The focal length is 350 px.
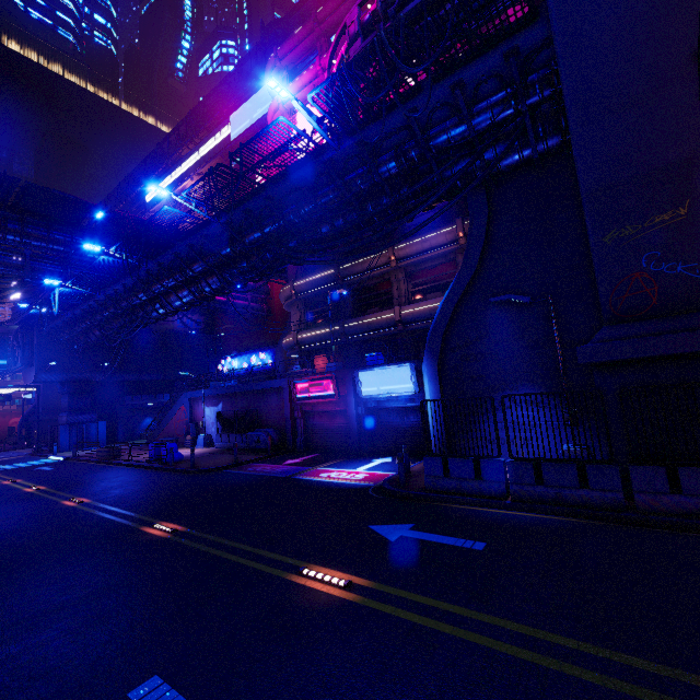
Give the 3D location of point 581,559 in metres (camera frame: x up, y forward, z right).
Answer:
(-3.91, 6.53, 4.32)

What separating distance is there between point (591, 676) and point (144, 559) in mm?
8807

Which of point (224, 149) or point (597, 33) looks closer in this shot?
point (597, 33)

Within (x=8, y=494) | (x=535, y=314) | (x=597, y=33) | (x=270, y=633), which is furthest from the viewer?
(x=8, y=494)

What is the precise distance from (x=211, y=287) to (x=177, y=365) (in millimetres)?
28607

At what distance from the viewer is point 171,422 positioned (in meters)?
32.3

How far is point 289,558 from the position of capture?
7656 millimetres

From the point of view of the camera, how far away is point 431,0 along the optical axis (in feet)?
27.5

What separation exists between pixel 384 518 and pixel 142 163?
245 feet

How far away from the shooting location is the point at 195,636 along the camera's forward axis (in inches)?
210

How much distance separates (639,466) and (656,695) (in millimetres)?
5662

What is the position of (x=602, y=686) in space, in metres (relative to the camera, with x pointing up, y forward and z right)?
(-3.71, 3.87, 2.78)

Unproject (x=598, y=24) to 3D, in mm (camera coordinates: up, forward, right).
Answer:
(7401, 7961, 5660)

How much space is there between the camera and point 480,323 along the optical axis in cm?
1451

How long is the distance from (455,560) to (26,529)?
44.2 ft

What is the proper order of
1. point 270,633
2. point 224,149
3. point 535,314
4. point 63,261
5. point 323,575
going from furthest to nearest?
point 224,149 → point 63,261 → point 535,314 → point 323,575 → point 270,633

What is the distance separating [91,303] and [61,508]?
19291 millimetres

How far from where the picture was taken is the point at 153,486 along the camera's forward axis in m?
16.3

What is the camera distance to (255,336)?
46.8 meters

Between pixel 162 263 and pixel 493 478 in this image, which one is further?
pixel 162 263

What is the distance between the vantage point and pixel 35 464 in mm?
28859

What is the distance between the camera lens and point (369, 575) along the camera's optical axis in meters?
6.63

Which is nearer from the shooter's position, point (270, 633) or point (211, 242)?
point (270, 633)
